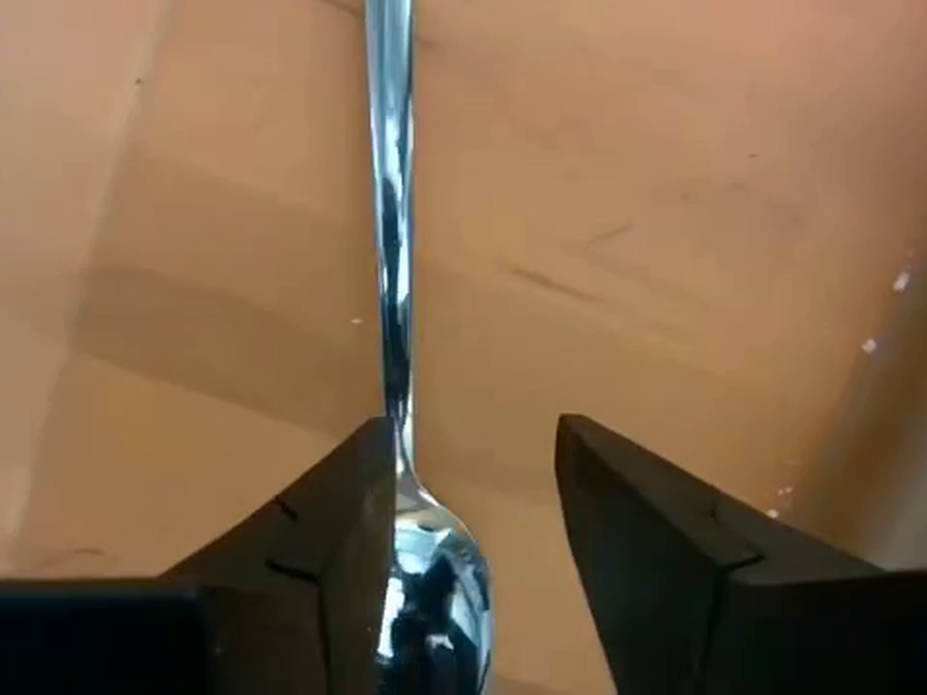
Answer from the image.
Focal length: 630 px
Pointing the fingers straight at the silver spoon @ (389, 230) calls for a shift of 1.9 centimeters to the left and 3.3 centimeters up.
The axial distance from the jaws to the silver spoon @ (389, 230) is 2.9 centimeters.
